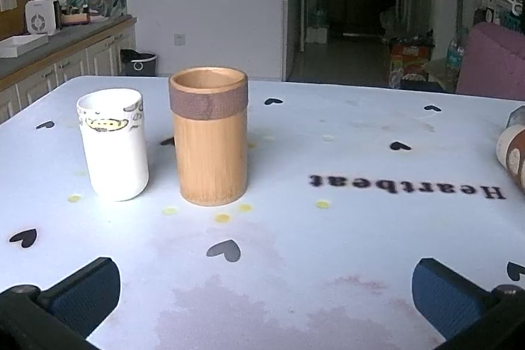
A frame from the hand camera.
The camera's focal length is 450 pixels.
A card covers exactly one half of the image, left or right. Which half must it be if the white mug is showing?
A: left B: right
B
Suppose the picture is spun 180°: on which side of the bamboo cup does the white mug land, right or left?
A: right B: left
A
